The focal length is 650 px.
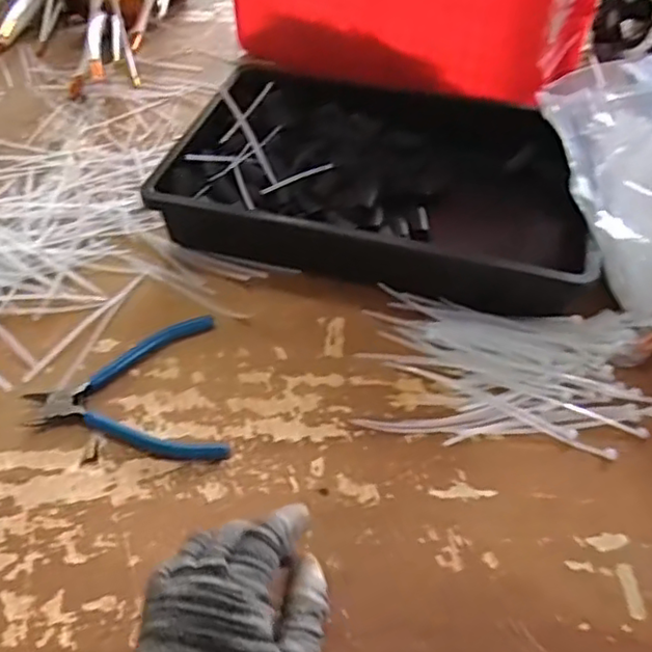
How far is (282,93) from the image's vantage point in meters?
0.680

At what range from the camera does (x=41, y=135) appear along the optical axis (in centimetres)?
69.6

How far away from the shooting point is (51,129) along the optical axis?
70.0cm

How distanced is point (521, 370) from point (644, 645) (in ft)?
0.627

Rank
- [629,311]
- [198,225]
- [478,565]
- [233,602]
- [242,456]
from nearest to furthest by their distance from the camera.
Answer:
[233,602] < [478,565] < [242,456] < [629,311] < [198,225]

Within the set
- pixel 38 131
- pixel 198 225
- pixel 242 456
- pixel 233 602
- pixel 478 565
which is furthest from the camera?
pixel 38 131

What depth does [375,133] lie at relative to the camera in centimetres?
65.8

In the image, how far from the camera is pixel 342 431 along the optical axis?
1.515 ft

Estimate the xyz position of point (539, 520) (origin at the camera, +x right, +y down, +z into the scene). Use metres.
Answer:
(0.138, 0.125, 0.419)

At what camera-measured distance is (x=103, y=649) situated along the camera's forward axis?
0.365 meters

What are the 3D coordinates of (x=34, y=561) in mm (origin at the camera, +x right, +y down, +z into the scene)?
(-177, 143, 395)

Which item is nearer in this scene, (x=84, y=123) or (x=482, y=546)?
(x=482, y=546)

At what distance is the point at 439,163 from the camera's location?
644mm

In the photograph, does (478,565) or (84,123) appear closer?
(478,565)

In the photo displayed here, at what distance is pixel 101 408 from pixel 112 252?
0.169m

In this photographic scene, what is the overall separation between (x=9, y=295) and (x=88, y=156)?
20.1 centimetres

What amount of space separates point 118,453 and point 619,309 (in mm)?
396

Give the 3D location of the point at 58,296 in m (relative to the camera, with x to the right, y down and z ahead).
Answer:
(-0.220, -0.024, 0.535)

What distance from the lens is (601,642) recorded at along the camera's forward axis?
1.217 ft

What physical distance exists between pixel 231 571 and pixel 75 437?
0.194 m

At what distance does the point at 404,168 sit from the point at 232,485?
1.178 feet

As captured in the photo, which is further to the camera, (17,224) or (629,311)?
(17,224)

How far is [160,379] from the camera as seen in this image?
48.8 cm
